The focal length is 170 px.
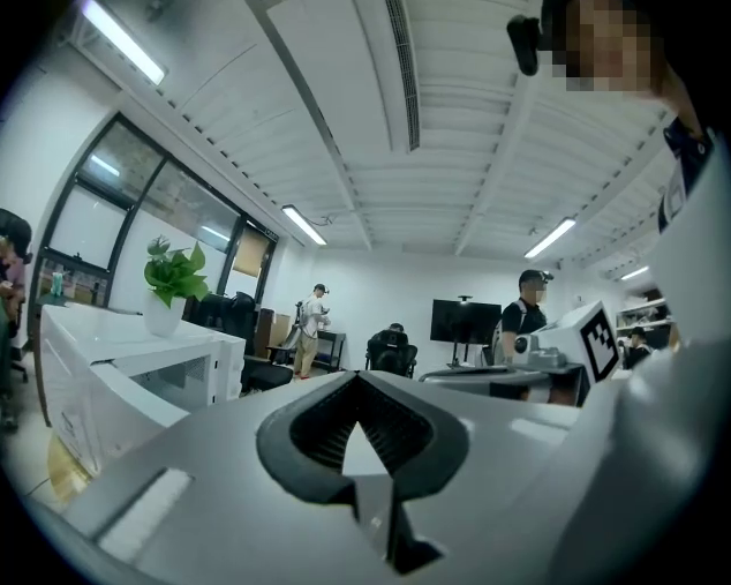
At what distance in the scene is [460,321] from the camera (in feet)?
8.97

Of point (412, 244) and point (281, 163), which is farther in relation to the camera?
point (412, 244)

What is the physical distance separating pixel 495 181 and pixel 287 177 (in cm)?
266.9

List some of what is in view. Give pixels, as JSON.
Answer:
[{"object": "white pot", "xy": [164, 317]}]

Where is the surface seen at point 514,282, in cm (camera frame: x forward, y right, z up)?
(292.6, 304.4, 20.2)

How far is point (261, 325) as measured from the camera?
6.079 feet

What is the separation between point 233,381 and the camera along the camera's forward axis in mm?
401

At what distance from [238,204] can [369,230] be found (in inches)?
96.52

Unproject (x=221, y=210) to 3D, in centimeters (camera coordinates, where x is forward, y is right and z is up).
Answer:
(220.1, -235.3, 134.3)

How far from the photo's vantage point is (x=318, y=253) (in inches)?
157.17

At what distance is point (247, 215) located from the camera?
104.47 inches

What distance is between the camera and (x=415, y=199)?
2288mm

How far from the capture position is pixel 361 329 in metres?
3.44

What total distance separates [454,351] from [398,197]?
2.63 metres

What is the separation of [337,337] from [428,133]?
10.834ft

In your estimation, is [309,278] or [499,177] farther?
[309,278]

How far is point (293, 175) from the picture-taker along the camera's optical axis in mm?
2075

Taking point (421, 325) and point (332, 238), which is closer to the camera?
point (421, 325)
